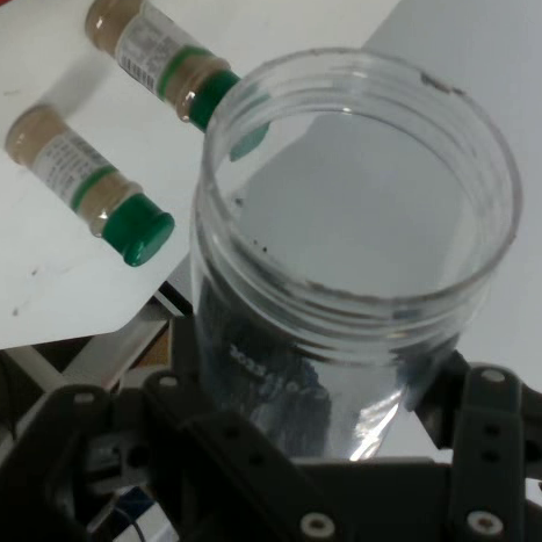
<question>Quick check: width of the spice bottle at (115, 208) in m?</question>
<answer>about 0.032 meters</answer>
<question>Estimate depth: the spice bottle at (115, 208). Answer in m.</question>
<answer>about 0.372 meters</answer>
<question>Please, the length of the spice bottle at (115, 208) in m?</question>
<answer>about 0.106 meters</answer>
